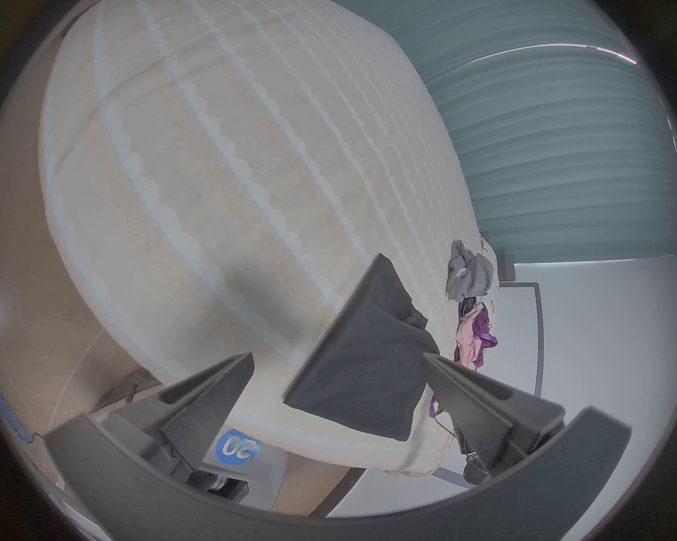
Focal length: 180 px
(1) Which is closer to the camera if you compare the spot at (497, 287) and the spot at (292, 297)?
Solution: spot at (292, 297)
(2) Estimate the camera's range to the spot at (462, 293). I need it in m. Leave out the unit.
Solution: 0.441
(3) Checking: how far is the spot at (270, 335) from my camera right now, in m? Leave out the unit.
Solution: 0.156
